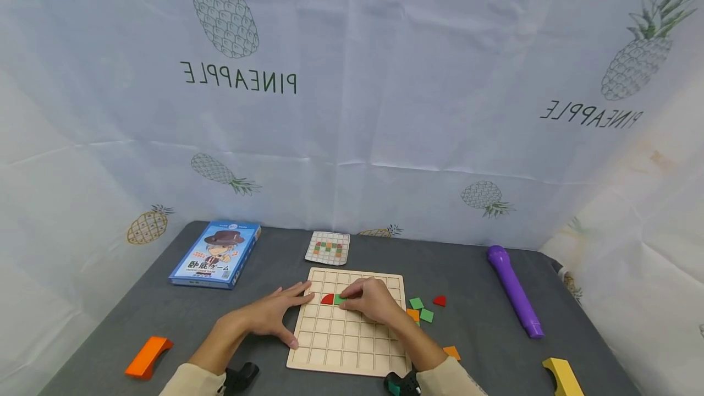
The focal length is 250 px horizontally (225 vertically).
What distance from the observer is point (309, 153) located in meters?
0.521

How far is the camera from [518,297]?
0.559m

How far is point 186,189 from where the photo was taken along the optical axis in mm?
618

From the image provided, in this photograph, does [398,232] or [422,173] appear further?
[398,232]

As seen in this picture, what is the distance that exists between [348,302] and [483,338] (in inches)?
11.05

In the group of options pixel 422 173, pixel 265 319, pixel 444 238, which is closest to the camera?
pixel 265 319

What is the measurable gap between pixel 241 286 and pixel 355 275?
0.260m

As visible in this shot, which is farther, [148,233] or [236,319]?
[148,233]

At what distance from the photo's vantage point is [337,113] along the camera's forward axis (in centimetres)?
45.0

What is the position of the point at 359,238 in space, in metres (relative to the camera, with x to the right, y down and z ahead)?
(0.019, 0.128, 0.716)

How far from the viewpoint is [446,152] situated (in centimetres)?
52.0

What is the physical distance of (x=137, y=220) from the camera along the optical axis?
0.641m

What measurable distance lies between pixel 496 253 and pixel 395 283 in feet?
0.914

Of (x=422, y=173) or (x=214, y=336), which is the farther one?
(x=422, y=173)

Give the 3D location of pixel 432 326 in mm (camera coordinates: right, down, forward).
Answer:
(164, 296, 522)

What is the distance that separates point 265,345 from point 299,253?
0.236 metres

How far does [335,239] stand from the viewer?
2.257 feet

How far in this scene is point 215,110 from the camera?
18.14 inches

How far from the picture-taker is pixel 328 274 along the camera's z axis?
1.983 feet

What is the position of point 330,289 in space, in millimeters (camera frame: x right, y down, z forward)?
(-50, 229, 572)

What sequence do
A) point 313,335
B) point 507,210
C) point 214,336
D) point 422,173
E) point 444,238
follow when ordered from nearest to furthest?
point 214,336, point 313,335, point 422,173, point 507,210, point 444,238

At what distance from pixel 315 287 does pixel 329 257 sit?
0.313 ft

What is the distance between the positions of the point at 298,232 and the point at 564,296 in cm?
67.4
